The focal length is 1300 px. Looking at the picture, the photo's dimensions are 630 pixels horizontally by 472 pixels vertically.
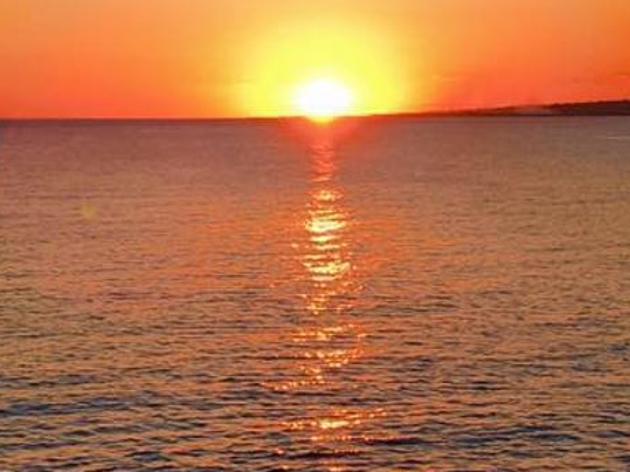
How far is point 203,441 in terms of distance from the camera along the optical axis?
103ft

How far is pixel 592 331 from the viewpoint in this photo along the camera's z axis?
4546 centimetres

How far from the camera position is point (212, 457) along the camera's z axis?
1183 inches

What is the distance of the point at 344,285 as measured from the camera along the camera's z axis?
61.2 m

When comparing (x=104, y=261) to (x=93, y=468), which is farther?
(x=104, y=261)

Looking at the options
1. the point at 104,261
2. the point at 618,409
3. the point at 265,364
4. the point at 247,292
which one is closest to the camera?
the point at 618,409

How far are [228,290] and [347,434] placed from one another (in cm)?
2648

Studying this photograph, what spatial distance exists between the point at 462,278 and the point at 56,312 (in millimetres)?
20356

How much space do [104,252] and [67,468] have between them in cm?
4676

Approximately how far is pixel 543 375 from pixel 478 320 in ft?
33.5

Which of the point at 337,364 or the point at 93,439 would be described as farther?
the point at 337,364

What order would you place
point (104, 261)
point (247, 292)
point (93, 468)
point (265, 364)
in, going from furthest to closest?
point (104, 261) → point (247, 292) → point (265, 364) → point (93, 468)

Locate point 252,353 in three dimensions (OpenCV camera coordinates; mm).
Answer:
(-2054, 3873, 42486)

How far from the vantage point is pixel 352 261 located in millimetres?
71251

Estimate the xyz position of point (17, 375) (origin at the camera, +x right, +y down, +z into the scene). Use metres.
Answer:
(-8.94, 4.19, 38.35)

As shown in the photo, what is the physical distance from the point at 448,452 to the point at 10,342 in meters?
19.1

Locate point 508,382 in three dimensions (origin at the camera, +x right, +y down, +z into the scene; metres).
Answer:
(5.50, 4.19, 37.34)

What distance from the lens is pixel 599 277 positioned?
201 feet

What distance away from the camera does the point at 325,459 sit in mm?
30023

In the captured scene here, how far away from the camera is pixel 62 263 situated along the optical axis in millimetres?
68702

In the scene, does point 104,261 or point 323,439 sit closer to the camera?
point 323,439

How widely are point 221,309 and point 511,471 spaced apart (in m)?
25.1

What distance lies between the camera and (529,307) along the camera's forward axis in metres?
51.5
